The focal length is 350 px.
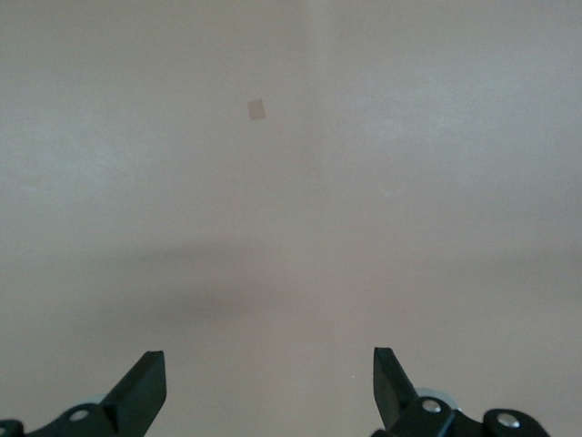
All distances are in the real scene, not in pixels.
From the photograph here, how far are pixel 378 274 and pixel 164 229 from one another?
356 millimetres

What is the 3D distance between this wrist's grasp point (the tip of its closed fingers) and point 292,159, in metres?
0.417

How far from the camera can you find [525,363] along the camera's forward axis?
0.596 m

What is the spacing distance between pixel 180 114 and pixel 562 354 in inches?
29.22

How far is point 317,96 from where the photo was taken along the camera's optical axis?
53.4 centimetres

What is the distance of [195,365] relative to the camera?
1.989 feet

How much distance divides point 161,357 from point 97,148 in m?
0.506

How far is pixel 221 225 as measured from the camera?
56.7 cm

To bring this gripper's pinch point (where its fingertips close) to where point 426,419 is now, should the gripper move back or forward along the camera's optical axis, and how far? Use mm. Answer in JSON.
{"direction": "back", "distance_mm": 61}

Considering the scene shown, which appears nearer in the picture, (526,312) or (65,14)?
(65,14)

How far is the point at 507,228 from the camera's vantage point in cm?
56.0

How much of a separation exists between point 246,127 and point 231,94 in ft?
0.181

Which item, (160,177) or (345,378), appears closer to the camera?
(160,177)

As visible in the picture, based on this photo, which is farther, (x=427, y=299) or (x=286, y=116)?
(x=427, y=299)

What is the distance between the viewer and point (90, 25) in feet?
1.713

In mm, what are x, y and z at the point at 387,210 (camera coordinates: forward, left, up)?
(559, -149, 19)

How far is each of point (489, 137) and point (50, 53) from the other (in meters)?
0.681

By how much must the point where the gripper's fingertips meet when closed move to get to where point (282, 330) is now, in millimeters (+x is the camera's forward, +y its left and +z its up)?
(430, 9, -121)

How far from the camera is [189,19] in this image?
51.9 centimetres

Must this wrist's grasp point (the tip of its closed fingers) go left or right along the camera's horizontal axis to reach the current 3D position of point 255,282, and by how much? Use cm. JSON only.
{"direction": "left", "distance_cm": 5.2}

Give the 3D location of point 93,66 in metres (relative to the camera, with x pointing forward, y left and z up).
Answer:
(0.531, 0.305, 0.236)

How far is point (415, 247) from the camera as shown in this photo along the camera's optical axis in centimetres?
56.8

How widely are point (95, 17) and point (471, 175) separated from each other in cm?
61.8

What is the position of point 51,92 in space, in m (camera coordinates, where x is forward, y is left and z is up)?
(0.538, 0.373, 0.200)

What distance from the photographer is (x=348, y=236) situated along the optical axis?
56.7 centimetres
